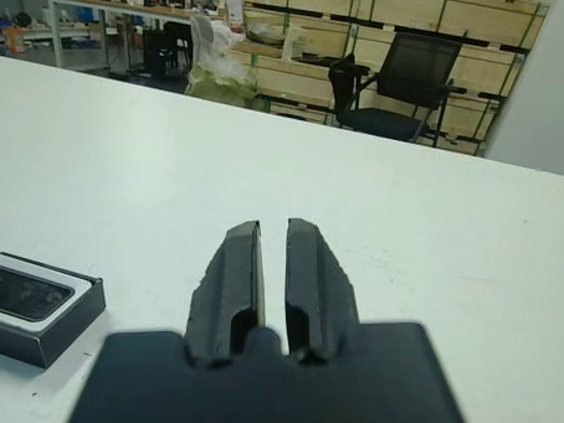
depth at the surface at (77,40) - 401 centimeters
the surface at (504,271) depth - 32 centimeters
nearer to lens (the surface at (200,135) / the surface at (227,98)) - The surface at (200,135)
depth of the surface at (426,138) - 246 centimeters
depth at the surface at (311,112) - 274 centimeters
estimated depth of the surface at (302,137) - 59 centimeters
